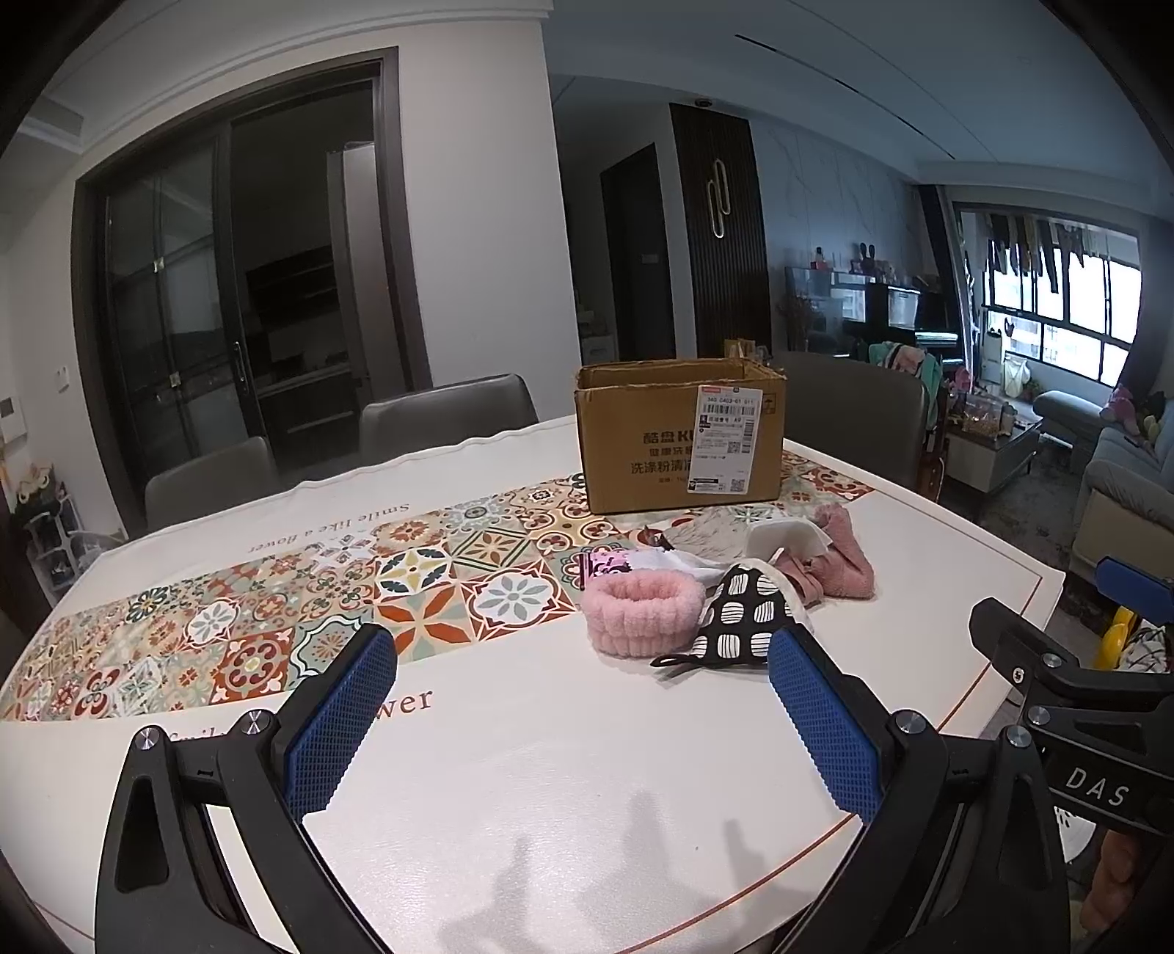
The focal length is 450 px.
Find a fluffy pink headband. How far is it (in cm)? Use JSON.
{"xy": [640, 613], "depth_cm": 29.8}
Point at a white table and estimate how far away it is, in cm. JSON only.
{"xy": [558, 793], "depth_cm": 22.5}
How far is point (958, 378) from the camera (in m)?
2.123
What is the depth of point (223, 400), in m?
2.552
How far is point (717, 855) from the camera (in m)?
0.175
